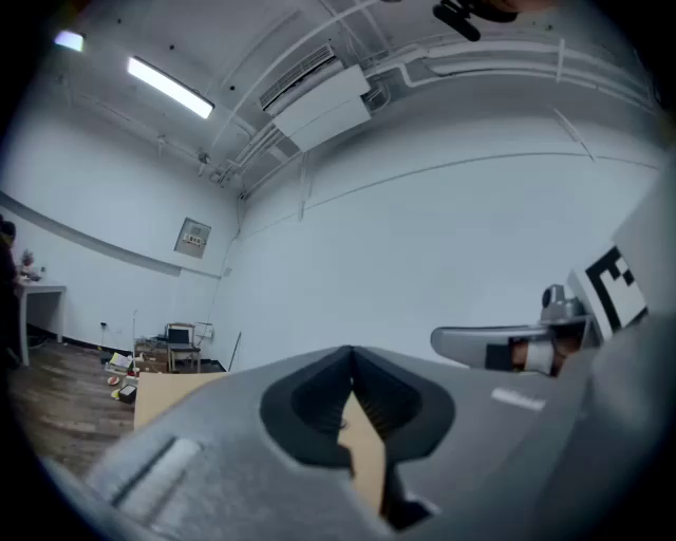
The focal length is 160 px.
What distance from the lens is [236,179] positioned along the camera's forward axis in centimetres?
217.1

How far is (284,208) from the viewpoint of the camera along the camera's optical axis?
1774 millimetres

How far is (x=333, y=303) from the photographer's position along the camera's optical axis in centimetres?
108.1

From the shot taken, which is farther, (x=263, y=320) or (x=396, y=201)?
(x=263, y=320)

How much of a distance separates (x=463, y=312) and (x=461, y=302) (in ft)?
0.158

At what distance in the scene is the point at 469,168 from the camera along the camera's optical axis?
0.780 metres

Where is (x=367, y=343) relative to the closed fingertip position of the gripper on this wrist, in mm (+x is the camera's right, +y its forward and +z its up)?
(133, 773, -394)

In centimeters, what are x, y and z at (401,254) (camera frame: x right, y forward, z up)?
(34.9, 91.3, 8.3)

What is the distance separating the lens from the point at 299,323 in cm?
120.2

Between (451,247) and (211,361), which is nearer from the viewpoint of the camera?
(451,247)

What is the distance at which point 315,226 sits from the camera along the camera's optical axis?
4.545 ft

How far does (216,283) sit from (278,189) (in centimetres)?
179.6

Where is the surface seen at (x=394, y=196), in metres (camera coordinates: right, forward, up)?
(0.361, 1.037, 0.507)

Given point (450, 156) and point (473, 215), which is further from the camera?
point (450, 156)

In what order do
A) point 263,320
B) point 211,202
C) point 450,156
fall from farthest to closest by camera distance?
point 211,202, point 263,320, point 450,156

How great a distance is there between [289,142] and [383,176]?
5.311 feet

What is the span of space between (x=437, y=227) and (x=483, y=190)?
387 mm

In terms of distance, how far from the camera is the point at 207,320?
203.1cm

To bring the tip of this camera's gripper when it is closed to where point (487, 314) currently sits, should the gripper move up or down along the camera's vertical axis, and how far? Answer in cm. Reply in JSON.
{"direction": "down", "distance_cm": 16.8}

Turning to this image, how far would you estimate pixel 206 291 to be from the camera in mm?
2068

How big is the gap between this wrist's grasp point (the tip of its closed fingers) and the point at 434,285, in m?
0.814

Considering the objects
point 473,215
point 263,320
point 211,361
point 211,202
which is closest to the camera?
point 473,215

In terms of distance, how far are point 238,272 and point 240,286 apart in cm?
27.6

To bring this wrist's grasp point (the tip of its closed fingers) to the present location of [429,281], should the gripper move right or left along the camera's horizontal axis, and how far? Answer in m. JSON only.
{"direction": "right", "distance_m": 0.453}

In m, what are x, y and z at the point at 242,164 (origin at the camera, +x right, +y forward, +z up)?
(-1.477, 1.876, 1.529)

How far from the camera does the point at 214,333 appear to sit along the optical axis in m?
2.119

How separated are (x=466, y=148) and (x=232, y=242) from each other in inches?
127.78
